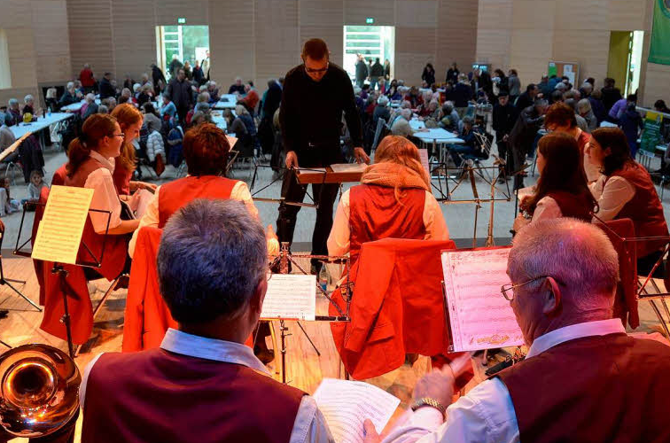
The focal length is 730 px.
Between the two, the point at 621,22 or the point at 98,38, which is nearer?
the point at 621,22

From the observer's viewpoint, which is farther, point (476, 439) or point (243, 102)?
point (243, 102)

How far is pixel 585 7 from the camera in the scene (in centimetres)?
1720

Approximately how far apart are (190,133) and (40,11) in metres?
15.5

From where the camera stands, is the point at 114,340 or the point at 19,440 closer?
the point at 19,440

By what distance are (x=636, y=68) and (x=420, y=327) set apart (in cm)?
1685

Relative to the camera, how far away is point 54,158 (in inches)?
484

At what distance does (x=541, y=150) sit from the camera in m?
3.92

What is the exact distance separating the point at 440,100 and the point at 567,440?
15.1 metres

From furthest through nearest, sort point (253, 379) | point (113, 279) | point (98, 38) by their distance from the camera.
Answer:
1. point (98, 38)
2. point (113, 279)
3. point (253, 379)

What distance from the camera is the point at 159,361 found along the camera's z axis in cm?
147

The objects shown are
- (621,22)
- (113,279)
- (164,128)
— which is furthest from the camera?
(621,22)

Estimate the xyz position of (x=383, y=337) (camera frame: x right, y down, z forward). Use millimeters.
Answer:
(228, 545, 3428)

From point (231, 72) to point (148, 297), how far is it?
1703 centimetres

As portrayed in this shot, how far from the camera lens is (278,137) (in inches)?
349

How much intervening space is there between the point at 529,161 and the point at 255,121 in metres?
4.65

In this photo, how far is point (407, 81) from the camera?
67.8ft

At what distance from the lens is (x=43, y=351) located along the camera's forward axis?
8.10ft

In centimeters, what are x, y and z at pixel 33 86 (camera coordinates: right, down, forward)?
(-686, -307, 1672)

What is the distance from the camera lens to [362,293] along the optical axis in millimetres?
3417

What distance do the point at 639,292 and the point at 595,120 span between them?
8.43 meters

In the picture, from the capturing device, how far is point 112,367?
1.50m

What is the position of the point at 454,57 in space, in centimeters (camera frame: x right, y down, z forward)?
(339, -468, 2066)
